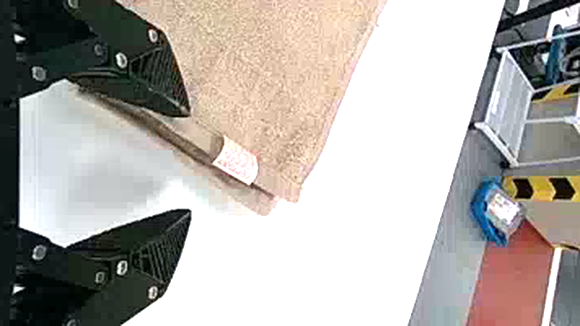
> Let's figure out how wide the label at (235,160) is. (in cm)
1.9 cm
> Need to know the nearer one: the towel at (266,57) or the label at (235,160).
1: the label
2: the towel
1
